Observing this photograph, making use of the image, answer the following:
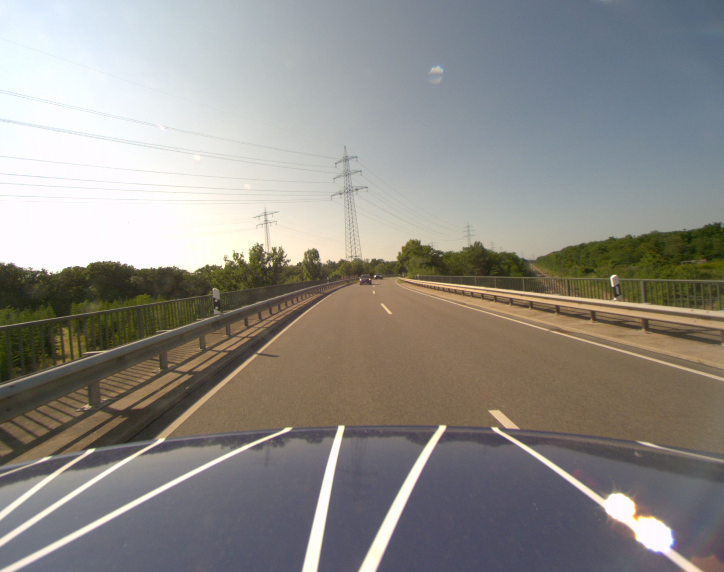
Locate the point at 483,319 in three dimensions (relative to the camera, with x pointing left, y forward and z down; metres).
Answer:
(-4.47, 11.67, 1.25)

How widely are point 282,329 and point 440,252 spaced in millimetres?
56746

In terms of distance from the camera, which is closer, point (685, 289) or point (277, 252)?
point (277, 252)

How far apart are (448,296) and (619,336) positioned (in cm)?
1373

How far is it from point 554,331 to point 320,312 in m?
8.23

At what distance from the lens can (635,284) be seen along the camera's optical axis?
7717cm

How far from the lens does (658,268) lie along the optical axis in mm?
76876

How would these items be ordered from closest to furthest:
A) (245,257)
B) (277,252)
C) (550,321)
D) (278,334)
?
1. (278,334)
2. (550,321)
3. (277,252)
4. (245,257)

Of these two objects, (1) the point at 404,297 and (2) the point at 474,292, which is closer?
(2) the point at 474,292

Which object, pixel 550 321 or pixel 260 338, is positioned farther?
pixel 550 321

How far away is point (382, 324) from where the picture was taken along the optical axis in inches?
429

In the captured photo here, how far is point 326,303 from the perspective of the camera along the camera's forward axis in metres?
16.8

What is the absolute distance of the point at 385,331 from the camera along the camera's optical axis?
375 inches

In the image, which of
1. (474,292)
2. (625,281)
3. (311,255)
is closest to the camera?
(474,292)

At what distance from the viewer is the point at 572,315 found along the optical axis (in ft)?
27.6

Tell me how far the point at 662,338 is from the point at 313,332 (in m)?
7.60

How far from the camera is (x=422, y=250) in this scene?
206ft

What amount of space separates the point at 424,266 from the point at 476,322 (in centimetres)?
4911

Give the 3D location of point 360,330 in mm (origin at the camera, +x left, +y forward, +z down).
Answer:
(111, 9806, 1445)

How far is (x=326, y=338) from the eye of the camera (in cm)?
780

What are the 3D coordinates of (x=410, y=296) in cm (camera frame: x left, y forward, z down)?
(-363, 2360, 83)

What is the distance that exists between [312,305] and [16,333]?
4466cm

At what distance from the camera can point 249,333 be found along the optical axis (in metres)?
8.37
